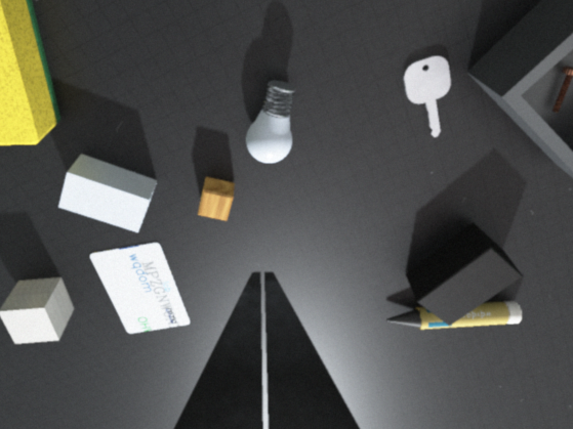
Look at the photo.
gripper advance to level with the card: 20.8 centimetres.
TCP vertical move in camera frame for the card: Down.
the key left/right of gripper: Right.
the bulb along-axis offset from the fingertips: 15.3 centimetres.
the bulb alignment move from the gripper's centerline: 0.8 centimetres right; 2.1 centimetres up.
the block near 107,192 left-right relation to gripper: Left.
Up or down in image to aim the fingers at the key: Up.
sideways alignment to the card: 9.5 centimetres left.
